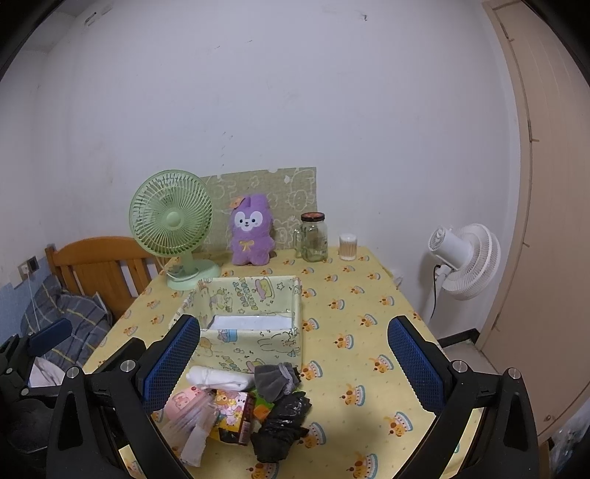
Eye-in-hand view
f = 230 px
Towing the grey sock at 274,379 and the white floor fan at 466,259 away from the lens together, is the white floor fan at 466,259 the trailing one?
Answer:
No.
To drag a selection box from the center of the purple plush bunny to the center of the colourful snack packet at 233,412 in top-origin pixel coordinates, would the y displacement be positive or negative?
Answer:
Positive.
Suppose a sound pulse were emitted from the camera. Which would it hit sooner, the purple plush bunny or the colourful snack packet at 233,412?
Answer:
The colourful snack packet.
So that the arms' paths don't cross, which object should the left-hand arm in the image handle, the white floor fan at 466,259 or the grey sock at 274,379?
Answer:
The grey sock.
